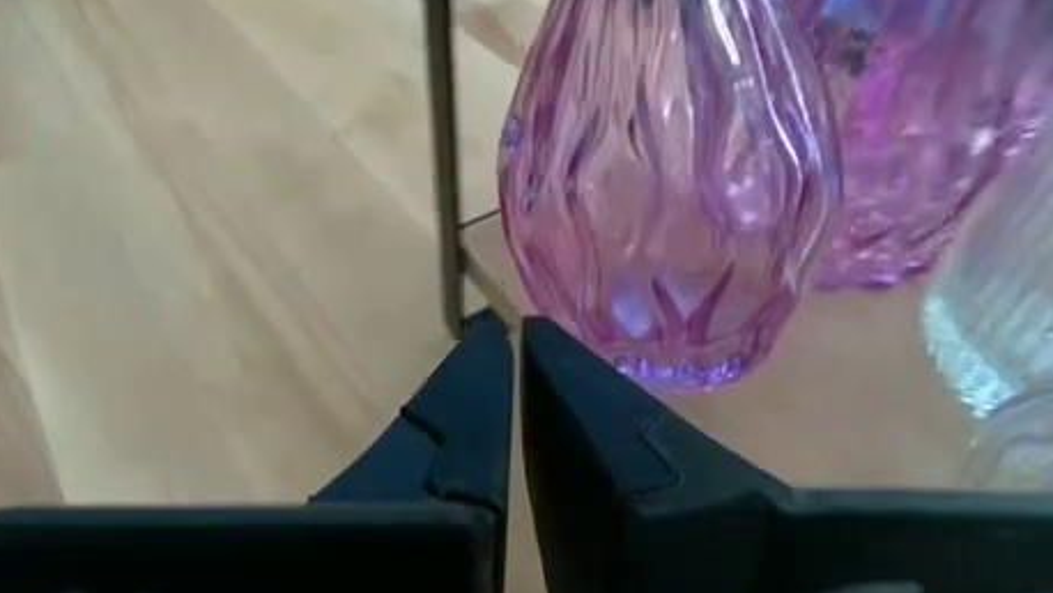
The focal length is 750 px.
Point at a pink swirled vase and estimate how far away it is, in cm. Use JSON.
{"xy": [670, 175], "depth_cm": 11.6}
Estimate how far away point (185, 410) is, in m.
0.22
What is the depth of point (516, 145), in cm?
12.7
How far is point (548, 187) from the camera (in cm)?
12.2
